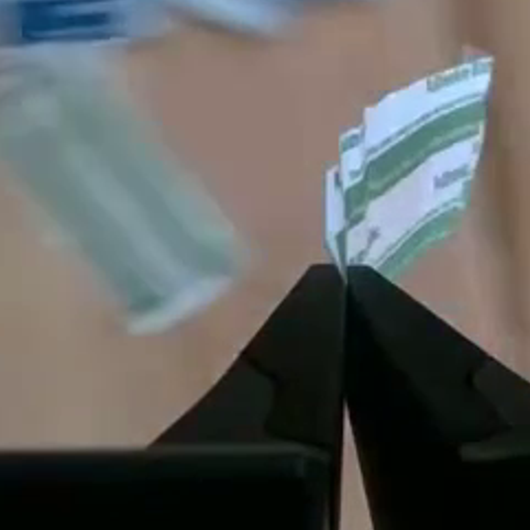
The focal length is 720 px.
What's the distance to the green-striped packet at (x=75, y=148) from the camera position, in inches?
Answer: ~8.0 in
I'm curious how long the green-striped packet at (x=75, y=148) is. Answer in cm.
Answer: ~8.9 cm
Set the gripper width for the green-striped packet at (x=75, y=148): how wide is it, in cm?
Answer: ~3.6 cm
